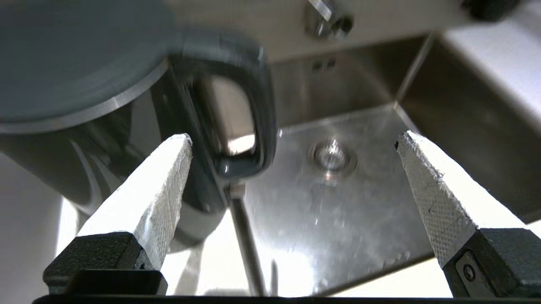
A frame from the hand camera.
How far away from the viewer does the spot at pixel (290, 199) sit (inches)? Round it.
The spot at pixel (290, 199) sits about 23 inches away.
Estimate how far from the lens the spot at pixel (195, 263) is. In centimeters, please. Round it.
It's about 30 centimeters away.
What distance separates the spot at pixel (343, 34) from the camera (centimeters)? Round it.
Around 48 centimeters.
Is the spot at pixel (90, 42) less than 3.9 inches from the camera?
No
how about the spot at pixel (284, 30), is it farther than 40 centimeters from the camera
Yes
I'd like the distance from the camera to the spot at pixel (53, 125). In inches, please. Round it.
5 inches from the camera.
